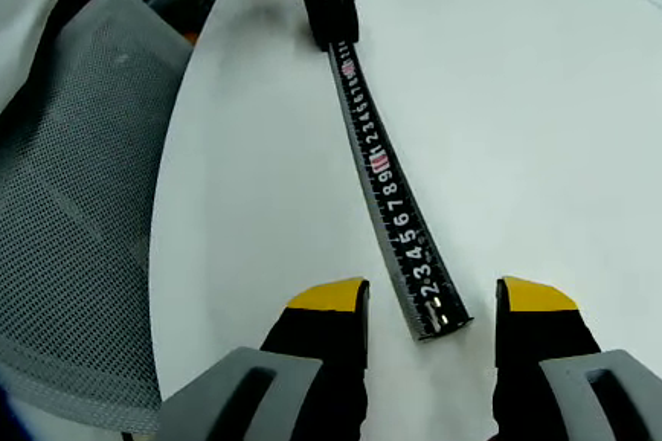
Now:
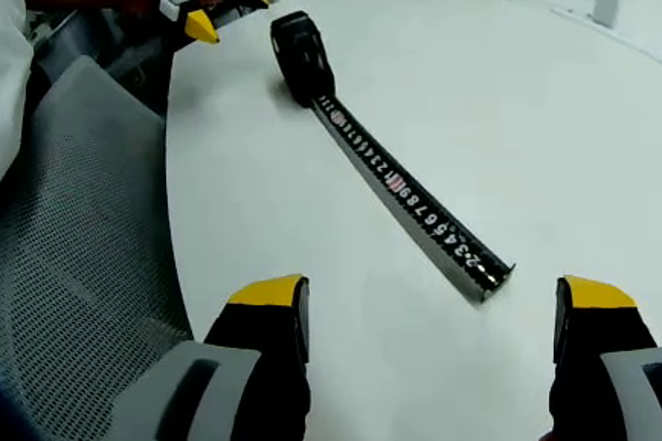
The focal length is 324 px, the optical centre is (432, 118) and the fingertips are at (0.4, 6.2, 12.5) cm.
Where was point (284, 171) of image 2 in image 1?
[276, 121]
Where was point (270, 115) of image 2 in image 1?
[287, 55]
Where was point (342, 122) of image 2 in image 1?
[350, 75]
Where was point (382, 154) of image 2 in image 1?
[376, 122]
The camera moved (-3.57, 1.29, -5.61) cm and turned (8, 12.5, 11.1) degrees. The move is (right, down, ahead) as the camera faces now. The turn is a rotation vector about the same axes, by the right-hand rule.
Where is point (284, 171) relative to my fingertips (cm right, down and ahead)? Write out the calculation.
Same point in image 1: (276, 121)
Lens distortion: large, but it has little effect on this depth
Without the rotation = (276, 121) rotated by (-8, -12.5, -11.1) degrees = (182, 213)
Shift in x = 182 − 284 = -102 px
Pixels from centre = 182 − 432 = -250 px
Depth = (focal length × move right − pixels from centre × move ahead) / shift = (324 × (-3.57) − (-250) × (-5.61)) / (-102) = (-1156.68 − 1402.5) / (-102) = -2559.18 / (-102) = 25.1 cm
Right of the camera ≈ -12.6 cm
Down from the camera ≈ 4.5 cm
Offset = (right, down, depth) − fingertips = (-12.6, 4.5, 25.1) − (0.4, 6.2, 12.5) = (-13.0, -1.7, 12.6) cm
Is that point where the fingertips would close? no
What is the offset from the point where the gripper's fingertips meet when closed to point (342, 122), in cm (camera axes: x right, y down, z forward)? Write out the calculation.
Same point in image 1: (350, 75)
Lens distortion: small
Without the rotation = (350, 75) rotated by (-8, -12.5, -11.1) degrees = (267, 144)
Shift in x = 267 − 342 = -75 px
Pixels from centre = 267 − 432 = -165 px
Depth = (focal length × move right − pixels from centre × move ahead) / shift = (324 × (-3.57) − (-165) × (-5.61)) / (-75) = (-1156.68 − 925.65) / (-75) = -2082.33 / (-75) = 27.8 cm
Right of the camera ≈ -8.0 cm
Down from the camera ≈ 0.4 cm
Offset = (right, down, depth) − fingertips = (-8.0, 0.4, 27.8) − (0.4, 6.2, 12.5) = (-8.4, -5.8, 15.3) cm
Is that point where the fingertips would close? no
